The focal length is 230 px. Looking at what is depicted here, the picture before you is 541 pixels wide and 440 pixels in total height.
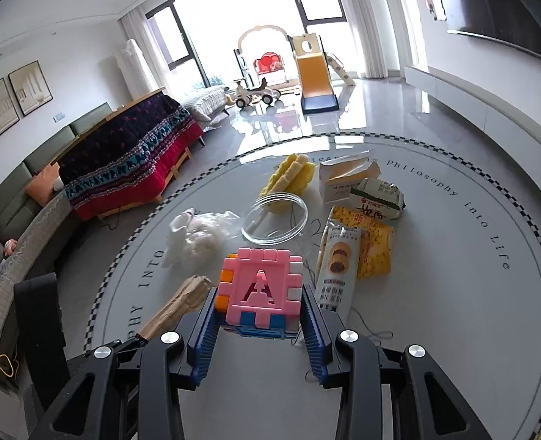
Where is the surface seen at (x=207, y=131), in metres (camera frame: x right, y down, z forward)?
(-0.661, -0.965, 2.325)

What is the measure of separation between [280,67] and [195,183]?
2.777 m

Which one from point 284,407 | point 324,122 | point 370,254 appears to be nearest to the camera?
point 284,407

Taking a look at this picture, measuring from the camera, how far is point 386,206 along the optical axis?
0.231m

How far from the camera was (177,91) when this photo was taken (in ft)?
10.407

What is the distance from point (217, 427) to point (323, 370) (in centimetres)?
18.4

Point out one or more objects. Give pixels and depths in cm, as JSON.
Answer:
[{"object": "round grey worktop", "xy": [449, 283], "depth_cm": 20.0}, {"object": "pink-faced foam letter cube", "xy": [262, 287], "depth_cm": 10.3}, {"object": "snack packets", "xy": [336, 271], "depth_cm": 21.4}, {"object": "round bench", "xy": [430, 283], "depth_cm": 21.0}]

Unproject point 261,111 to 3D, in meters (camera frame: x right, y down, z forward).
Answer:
(-0.090, -1.202, 2.395)

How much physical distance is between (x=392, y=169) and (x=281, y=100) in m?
2.614

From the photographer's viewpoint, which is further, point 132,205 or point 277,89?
point 277,89

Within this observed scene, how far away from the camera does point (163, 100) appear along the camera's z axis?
1.478 m

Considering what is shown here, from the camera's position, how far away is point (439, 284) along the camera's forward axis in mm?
204

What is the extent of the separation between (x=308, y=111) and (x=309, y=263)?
6.555 feet

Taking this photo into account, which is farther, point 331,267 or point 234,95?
point 234,95

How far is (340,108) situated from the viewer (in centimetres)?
193.5

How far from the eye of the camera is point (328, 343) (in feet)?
0.234

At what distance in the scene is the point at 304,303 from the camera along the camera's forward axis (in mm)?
100

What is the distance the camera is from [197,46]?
2741mm
